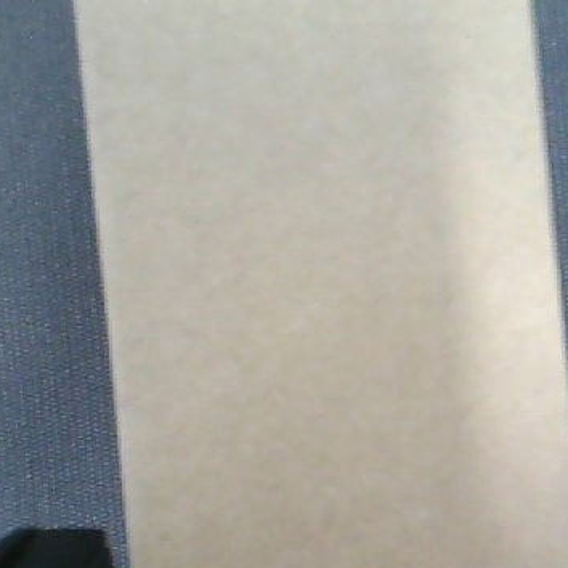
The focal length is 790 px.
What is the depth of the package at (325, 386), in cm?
9.8
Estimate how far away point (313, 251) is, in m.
0.098
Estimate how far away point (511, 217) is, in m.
0.100
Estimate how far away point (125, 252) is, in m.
0.099
